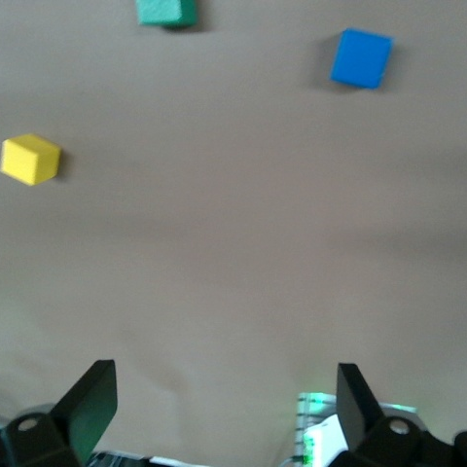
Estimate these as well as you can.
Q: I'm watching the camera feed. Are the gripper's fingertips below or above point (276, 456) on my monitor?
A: above
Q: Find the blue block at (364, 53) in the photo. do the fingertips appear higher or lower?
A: lower
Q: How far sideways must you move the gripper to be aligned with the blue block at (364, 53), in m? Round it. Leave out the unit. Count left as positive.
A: -0.13
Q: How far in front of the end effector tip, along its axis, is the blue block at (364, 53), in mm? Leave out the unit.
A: 246
